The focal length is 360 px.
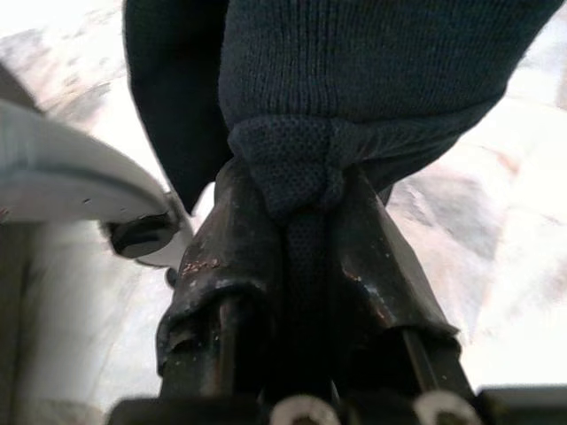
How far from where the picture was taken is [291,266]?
0.206 feet

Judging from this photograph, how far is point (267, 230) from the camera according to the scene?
62mm

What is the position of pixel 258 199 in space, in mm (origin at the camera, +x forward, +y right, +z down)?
(66, -5, -1)

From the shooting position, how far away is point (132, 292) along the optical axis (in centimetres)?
78.5

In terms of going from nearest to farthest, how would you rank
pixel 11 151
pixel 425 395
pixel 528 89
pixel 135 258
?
pixel 425 395
pixel 11 151
pixel 135 258
pixel 528 89

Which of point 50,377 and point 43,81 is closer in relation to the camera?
point 50,377

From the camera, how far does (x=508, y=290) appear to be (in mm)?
657

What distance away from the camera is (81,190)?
31.2cm

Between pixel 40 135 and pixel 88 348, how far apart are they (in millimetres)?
655

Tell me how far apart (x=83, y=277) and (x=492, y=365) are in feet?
2.808

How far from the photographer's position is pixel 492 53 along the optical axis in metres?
0.078

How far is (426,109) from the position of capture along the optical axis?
0.082 metres

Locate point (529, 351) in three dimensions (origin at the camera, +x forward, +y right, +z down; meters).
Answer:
(0.616, 0.424, 0.250)

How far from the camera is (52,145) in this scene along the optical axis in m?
0.279

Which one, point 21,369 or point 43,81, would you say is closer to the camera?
point 21,369

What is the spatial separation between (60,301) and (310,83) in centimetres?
94.3

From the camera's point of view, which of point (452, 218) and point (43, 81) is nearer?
point (452, 218)

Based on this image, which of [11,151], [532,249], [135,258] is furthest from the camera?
[532,249]

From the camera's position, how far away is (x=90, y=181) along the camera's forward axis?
31.4 cm

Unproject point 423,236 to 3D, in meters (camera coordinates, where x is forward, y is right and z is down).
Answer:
(0.717, 0.279, 0.059)

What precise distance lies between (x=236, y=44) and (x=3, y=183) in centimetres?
26.7

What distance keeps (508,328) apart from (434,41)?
71.6 centimetres

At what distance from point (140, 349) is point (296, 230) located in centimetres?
79.5
